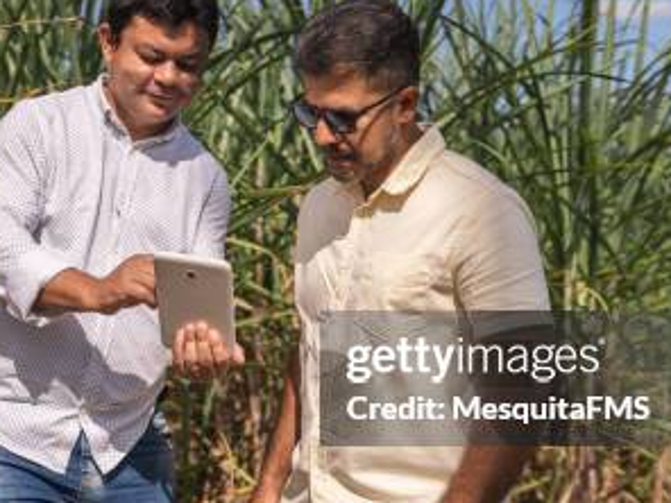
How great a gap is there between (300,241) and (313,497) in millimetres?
353

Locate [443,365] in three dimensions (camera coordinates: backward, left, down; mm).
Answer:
(-1637, -126, 136)

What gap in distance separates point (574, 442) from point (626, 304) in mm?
291

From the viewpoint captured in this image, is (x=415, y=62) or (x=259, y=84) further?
(x=259, y=84)

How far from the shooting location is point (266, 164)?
256 centimetres

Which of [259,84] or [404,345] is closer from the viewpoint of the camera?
[404,345]

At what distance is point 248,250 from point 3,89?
0.56m

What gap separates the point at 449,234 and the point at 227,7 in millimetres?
1363

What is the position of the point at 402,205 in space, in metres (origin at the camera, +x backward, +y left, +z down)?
(-1.67, -0.08, -0.06)

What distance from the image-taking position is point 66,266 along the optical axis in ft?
5.85

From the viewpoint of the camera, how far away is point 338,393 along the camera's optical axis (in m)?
1.74

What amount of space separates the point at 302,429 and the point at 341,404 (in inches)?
4.0

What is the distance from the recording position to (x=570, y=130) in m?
2.38

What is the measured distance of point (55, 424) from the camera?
1.91 m

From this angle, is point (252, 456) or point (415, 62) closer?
point (415, 62)

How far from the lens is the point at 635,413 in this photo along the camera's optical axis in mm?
2581

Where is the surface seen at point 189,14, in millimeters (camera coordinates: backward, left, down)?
(-1890, 204, -332)

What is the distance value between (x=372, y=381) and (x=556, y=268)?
31.8 inches

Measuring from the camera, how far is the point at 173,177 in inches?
79.5

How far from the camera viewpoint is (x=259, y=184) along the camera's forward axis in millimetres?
2544

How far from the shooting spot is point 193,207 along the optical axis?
6.71 feet
